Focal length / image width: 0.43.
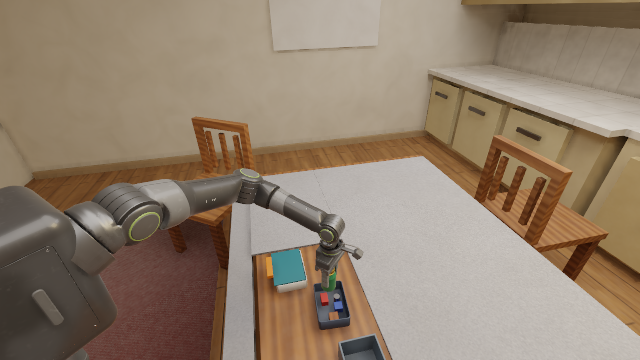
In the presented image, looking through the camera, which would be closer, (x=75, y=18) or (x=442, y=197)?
(x=442, y=197)

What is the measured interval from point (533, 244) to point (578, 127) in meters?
1.205

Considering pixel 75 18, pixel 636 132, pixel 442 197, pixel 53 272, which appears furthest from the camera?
pixel 75 18

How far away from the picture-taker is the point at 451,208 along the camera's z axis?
154.2 cm

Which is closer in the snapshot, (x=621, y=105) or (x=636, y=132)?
(x=636, y=132)

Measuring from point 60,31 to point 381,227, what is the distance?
11.674 feet

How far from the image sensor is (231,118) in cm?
357.5

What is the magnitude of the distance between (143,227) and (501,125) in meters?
3.243

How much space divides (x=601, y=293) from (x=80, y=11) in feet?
15.936

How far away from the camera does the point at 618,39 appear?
2581 mm

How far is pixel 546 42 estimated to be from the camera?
10.531ft

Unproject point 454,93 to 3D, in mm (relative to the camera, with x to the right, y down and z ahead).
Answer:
(1599, -1028, 3430)

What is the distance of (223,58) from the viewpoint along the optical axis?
10.577 ft

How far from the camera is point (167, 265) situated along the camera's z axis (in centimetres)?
219.3

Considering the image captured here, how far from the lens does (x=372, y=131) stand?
4.098 meters

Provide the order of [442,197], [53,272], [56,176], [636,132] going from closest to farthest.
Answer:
[53,272] < [442,197] < [636,132] < [56,176]

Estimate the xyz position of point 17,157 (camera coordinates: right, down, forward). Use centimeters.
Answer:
(-338.0, -25.1, 322.3)

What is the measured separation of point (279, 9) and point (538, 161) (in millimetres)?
2806

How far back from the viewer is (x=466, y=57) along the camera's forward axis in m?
3.849

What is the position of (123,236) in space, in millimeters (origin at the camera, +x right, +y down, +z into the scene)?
(-354, 102, 519)

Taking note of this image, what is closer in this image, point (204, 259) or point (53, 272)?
point (53, 272)

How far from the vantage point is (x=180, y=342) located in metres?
1.684

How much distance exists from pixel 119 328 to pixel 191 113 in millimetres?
2409
